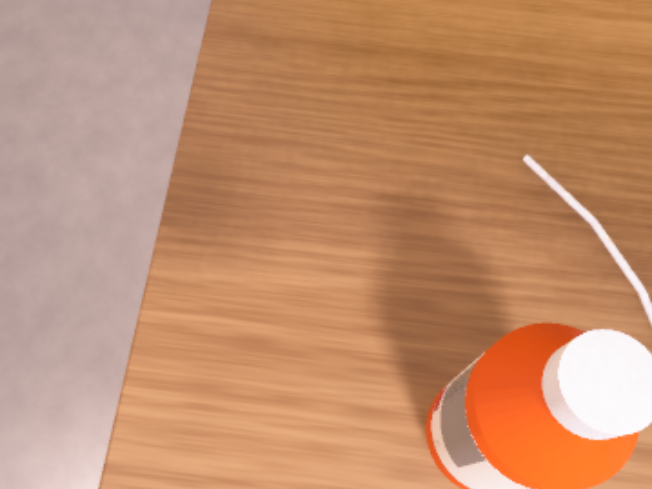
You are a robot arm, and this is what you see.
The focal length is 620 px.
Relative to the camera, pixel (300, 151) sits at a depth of 353 mm.
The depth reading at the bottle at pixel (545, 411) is 186 mm.
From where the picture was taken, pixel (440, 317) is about 317 mm away.
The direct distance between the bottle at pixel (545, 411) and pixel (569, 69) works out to 261 mm.
